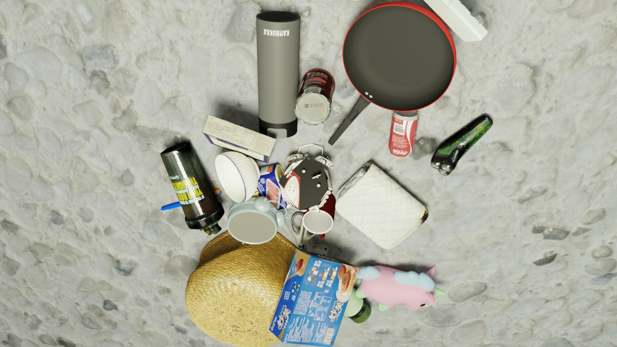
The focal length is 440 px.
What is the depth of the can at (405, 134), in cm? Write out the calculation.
Edge pixels: (406, 111), (401, 157)
True size parallel to the image plane ≈ 9.6 cm
Size in the image = √((406 - 401)² + (157 - 111)²) = 46 px
Distance = focal length × true size / size in the image = 440 × 9.6 / 46 = 91.8 cm
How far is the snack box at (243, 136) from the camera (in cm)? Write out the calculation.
Edge pixels: (203, 126), (272, 151)
True size parallel to the image plane ≈ 15.5 cm
Size in the image = √((272 - 203)² + (151 - 126)²) = 73 px
Distance = focal length × true size / size in the image = 440 × 15.5 / 73 = 93.4 cm
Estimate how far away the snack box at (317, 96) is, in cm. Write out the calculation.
Edge pixels: (320, 68), (309, 125)
True size parallel to the image plane ≈ 11.3 cm
Size in the image = √((320 - 309)² + (125 - 68)²) = 58 px
Distance = focal length × true size / size in the image = 440 × 11.3 / 58 = 85.7 cm
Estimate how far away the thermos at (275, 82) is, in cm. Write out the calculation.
Edge pixels: (277, 11), (277, 138)
True size parallel to the image plane ≈ 25.3 cm
Size in the image = 138 - 11 = 127 px
Distance = focal length × true size / size in the image = 440 × 25.3 / 127 = 87.7 cm
